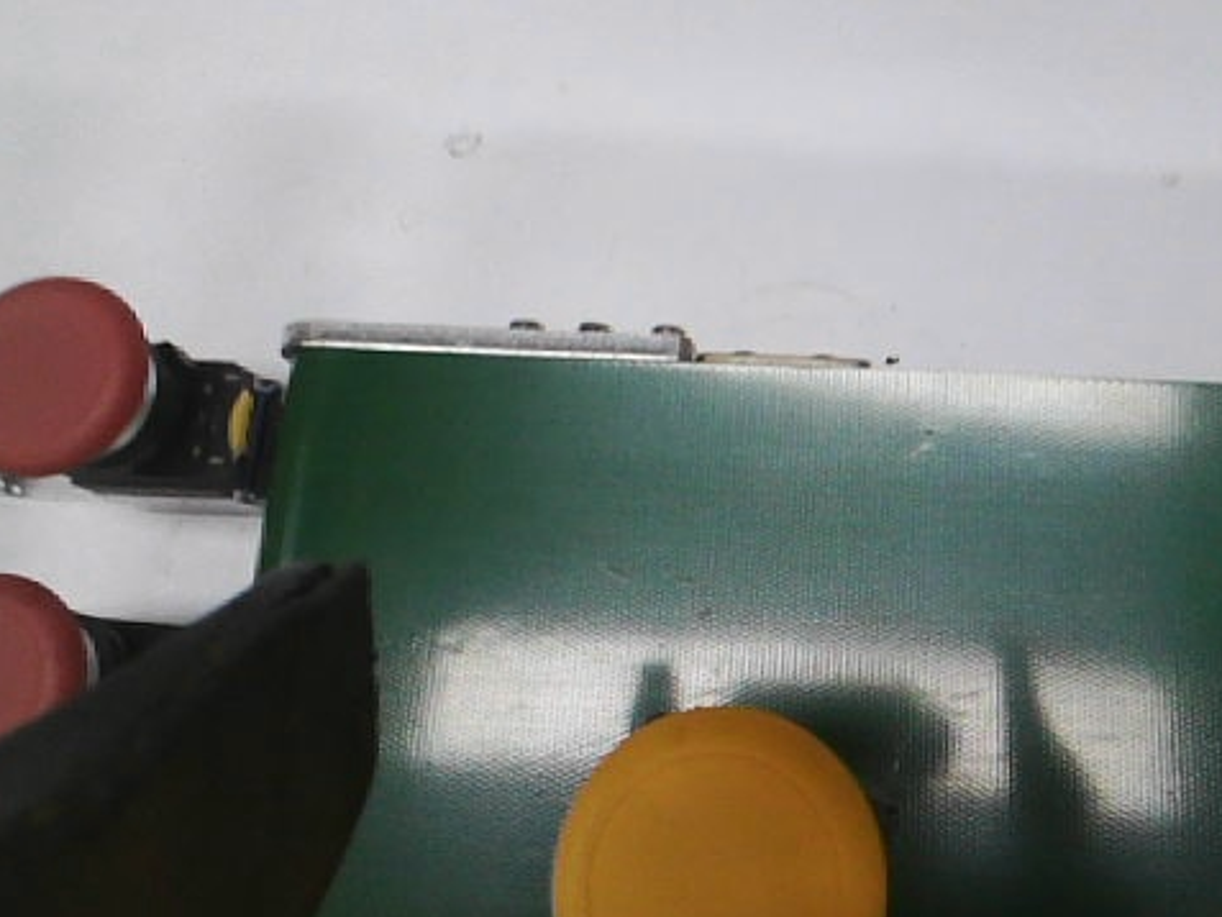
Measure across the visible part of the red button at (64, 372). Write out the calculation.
Actual span ~ 3.6 cm
Endpoints: (64, 277), (64, 470)
Span in pixels = 470 - 277 = 193 px
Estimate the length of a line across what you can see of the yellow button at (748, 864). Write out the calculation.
Actual span ~ 3.7 cm
Endpoints: (557, 864), (885, 864)
Span in pixels = 885 - 557 = 328 px
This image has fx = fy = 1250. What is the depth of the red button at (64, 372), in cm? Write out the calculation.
Depth = focal length * actual span / span in pixels = 1250 * 3.6 / 193 = 23.3 cm
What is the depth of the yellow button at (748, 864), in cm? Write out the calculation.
Depth = focal length * actual span / span in pixels = 1250 * 3.7 / 328 = 14.1 cm
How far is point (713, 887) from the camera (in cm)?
14.0
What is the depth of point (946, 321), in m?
0.30
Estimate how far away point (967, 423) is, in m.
0.23
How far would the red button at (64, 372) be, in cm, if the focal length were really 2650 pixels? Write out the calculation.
Depth = focal length * actual span / span in pixels = 2650 * 3.6 / 193 = 49.4 cm
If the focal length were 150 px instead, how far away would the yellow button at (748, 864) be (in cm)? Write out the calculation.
Depth = focal length * actual span / span in pixels = 150 * 3.7 / 328 = 1.7 cm
